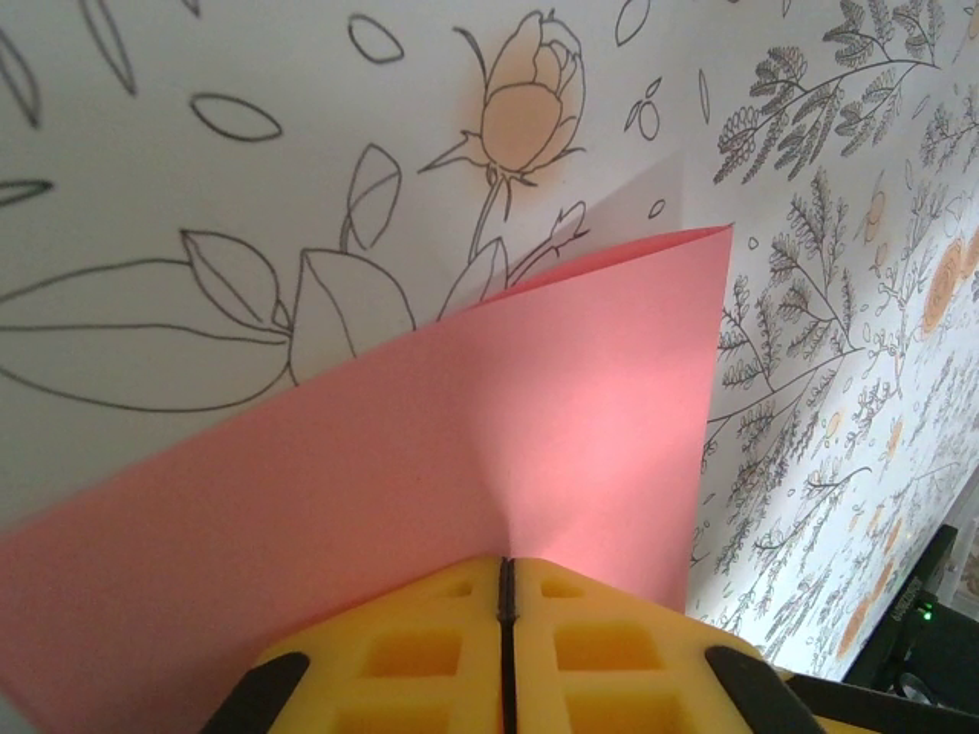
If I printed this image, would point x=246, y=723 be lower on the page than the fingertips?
yes
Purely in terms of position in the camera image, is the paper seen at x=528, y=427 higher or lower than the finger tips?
higher
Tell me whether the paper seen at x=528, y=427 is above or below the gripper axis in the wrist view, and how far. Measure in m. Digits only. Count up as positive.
0.026
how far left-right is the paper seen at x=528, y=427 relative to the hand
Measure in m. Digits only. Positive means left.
-0.003
